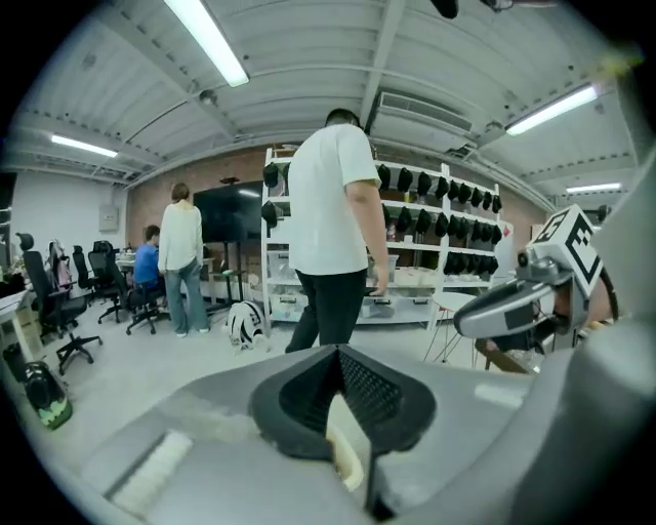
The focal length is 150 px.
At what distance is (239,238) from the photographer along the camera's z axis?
171.5 cm

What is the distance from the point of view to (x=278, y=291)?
1631mm

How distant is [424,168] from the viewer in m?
1.951

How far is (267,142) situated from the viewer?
6.062 feet

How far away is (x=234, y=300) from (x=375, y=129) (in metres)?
3.159

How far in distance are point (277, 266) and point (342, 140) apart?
4.269ft

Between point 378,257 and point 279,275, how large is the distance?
1230 millimetres

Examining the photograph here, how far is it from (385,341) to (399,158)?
250.8cm

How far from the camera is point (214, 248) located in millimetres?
2105

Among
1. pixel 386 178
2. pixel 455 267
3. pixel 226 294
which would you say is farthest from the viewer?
pixel 226 294

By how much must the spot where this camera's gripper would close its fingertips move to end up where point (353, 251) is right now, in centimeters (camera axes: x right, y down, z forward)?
(7.5, -12.0, 51.9)

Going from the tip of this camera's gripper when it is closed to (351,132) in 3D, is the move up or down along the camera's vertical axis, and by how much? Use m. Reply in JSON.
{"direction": "up", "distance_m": 0.576}

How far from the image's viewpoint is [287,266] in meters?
1.552

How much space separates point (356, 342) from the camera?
1504 mm

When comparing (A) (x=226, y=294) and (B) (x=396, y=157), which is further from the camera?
(A) (x=226, y=294)

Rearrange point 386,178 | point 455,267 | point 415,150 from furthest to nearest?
1. point 415,150
2. point 455,267
3. point 386,178

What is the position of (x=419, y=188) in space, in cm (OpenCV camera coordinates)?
(91.5, -84.3, 140.5)

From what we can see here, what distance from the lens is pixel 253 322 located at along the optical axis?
1.308 metres

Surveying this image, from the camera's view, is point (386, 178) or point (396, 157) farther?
point (396, 157)

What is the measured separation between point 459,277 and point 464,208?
45.43 inches

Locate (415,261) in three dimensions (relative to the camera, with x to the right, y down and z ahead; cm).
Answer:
(121.8, -8.7, 212.5)

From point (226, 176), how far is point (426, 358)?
3.547 m

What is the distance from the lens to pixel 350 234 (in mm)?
617

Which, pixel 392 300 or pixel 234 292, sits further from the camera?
pixel 234 292

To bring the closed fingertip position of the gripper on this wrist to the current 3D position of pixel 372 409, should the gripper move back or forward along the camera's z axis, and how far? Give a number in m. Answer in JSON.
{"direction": "back", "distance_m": 0.043}

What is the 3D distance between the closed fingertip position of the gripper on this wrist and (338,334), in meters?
0.652

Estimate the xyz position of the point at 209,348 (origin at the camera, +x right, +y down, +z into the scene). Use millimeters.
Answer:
(-1214, 791, 1185)
